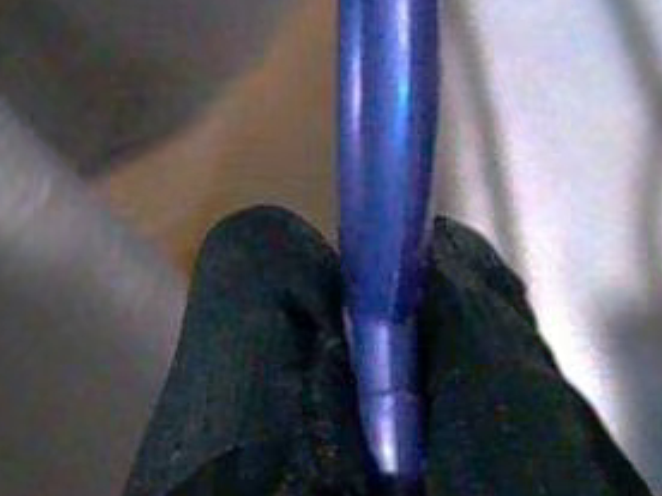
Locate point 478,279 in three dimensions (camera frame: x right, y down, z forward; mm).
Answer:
(12, 2, 82)

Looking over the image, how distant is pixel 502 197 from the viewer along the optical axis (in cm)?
23.5

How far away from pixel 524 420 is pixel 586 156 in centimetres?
16.6

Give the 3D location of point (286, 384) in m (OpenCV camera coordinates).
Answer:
(-0.003, 0.010, 0.070)

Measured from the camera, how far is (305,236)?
0.085 meters

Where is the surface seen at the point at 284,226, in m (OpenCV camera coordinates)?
(-0.004, -0.002, 0.085)

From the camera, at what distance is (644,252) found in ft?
0.679

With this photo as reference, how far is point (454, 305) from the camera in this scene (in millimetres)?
79

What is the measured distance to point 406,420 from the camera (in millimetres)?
75

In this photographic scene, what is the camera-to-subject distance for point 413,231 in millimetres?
77

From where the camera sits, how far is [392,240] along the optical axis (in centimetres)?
7.7

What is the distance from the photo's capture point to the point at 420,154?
0.250 ft

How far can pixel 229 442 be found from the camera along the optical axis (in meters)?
0.065
